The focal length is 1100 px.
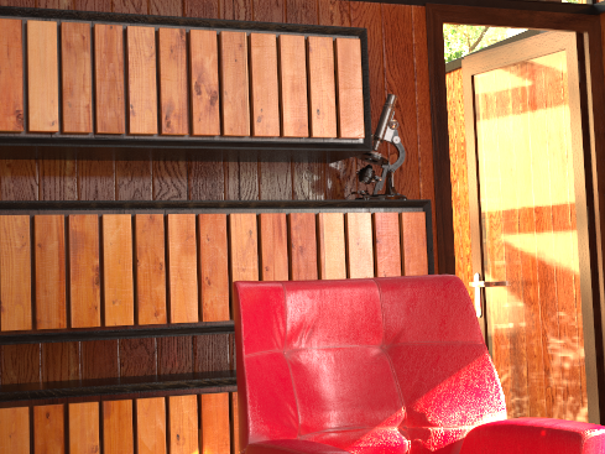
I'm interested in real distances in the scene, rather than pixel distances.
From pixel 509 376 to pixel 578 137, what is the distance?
103 centimetres

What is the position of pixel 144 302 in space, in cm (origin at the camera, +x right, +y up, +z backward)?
(-44, -21, -307)

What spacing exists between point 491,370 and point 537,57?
2.27 meters

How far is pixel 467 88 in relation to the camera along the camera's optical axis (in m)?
4.71

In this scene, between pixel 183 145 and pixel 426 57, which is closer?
pixel 183 145

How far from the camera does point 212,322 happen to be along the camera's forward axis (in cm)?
318

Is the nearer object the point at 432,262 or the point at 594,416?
the point at 432,262

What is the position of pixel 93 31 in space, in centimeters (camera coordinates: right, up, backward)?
(-60, 56, -310)

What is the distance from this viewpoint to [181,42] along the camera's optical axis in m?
3.17

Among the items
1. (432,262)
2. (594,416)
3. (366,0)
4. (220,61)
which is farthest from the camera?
(594,416)

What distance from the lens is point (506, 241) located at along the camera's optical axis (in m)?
4.52

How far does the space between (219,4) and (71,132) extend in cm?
79

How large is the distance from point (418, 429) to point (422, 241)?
1.09m

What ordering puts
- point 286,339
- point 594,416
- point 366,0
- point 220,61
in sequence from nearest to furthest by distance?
1. point 286,339
2. point 220,61
3. point 366,0
4. point 594,416

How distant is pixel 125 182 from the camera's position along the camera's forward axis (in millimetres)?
3402

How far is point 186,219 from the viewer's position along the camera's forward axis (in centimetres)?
314

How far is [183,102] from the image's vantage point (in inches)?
124

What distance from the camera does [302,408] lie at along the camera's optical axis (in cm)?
237

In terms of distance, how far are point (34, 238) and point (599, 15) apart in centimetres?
234

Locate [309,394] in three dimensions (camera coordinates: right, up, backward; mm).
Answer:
(16, -365, -2412)

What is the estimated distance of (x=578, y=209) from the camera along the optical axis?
419 centimetres

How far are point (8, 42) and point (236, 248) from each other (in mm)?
864

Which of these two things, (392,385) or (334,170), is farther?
(334,170)
